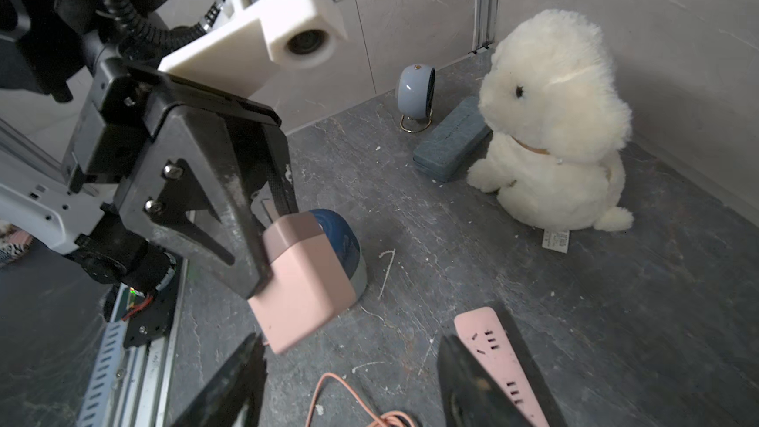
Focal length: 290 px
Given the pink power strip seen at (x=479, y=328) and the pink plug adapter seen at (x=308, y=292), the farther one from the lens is the pink power strip.
